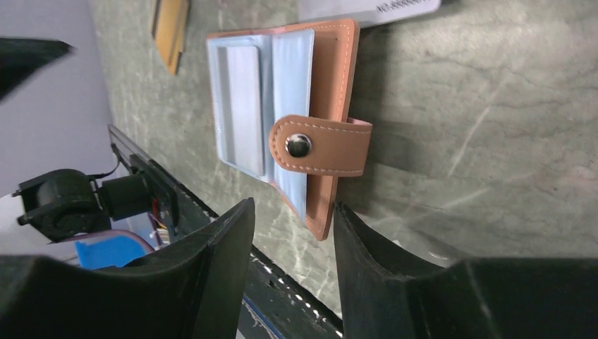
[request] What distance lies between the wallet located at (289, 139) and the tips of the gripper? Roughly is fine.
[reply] about 4 cm
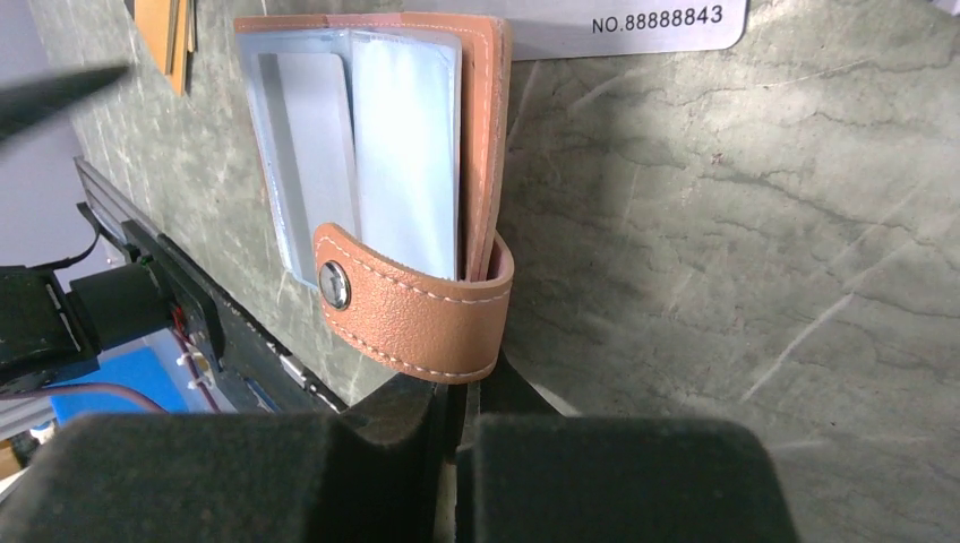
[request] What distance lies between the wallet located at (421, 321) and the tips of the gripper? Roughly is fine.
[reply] about 6 cm
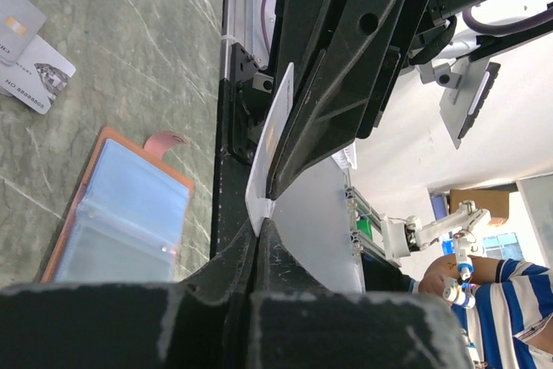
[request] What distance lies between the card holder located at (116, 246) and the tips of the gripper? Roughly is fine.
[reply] about 16 cm
